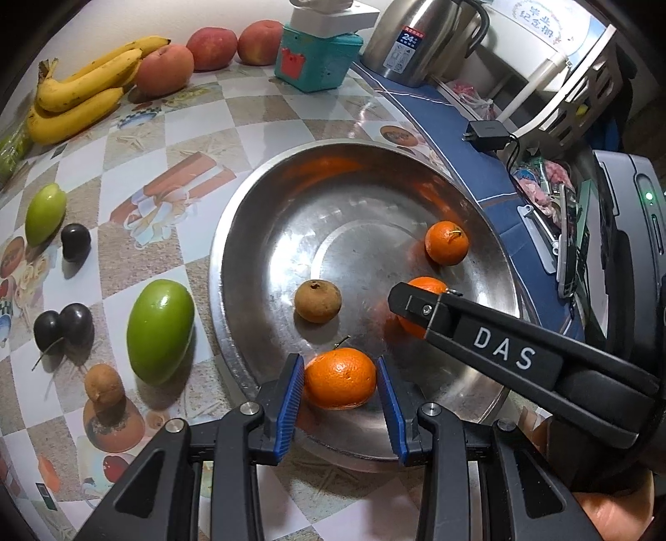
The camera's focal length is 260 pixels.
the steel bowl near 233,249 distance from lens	12.8 cm
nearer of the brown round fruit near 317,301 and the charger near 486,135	the brown round fruit
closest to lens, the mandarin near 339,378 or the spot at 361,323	the mandarin near 339,378
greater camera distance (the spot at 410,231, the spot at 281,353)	the spot at 410,231
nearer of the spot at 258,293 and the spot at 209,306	the spot at 209,306
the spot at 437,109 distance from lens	33.7 cm
